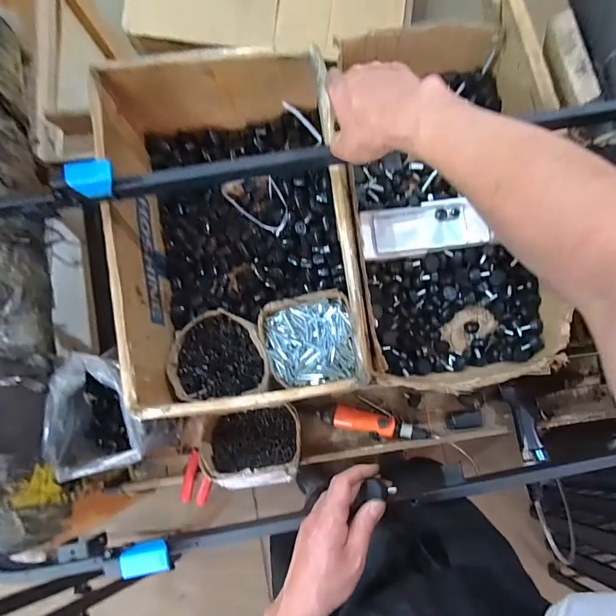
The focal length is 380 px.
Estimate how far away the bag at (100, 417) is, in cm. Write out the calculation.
Opposite edges: (87, 353), (87, 477)
Actual size ≈ 19.6 cm
Size in the image = 477 - 353 = 124 px
Depth = focal length · actual size / size in the image = 380 · 19.6 / 124 = 60.1 cm
